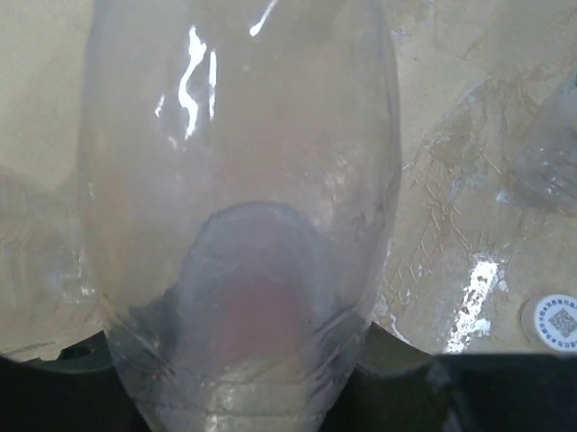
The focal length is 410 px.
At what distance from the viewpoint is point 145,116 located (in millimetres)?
303

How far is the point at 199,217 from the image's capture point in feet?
0.946

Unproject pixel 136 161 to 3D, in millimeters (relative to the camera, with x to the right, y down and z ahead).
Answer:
(-115, -41, 302)

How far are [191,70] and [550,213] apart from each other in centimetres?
26.1

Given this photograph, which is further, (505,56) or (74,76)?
(74,76)

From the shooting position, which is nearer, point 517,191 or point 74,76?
point 517,191

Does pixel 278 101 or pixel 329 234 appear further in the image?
pixel 278 101

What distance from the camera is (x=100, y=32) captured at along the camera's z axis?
31.7 cm

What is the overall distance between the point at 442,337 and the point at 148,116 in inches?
9.86

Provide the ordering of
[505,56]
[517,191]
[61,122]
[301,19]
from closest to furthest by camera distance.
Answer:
[517,191] < [505,56] < [61,122] < [301,19]

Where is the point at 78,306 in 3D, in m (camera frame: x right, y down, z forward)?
(-0.130, 0.056, 0.246)

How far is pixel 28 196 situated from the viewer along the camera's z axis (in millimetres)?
272

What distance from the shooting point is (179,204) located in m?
0.292

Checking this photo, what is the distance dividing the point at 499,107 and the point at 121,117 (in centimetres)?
27.0

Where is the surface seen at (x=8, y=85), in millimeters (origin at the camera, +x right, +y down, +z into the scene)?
(-217, -101, 303)

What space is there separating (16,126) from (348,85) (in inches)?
9.83

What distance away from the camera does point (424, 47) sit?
0.276 meters

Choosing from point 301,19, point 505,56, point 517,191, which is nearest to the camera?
point 517,191

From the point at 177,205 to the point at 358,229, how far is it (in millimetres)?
131

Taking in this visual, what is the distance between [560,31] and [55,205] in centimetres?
36.0

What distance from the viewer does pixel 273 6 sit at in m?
0.315

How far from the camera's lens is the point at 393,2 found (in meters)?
0.289

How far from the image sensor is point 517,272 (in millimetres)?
229
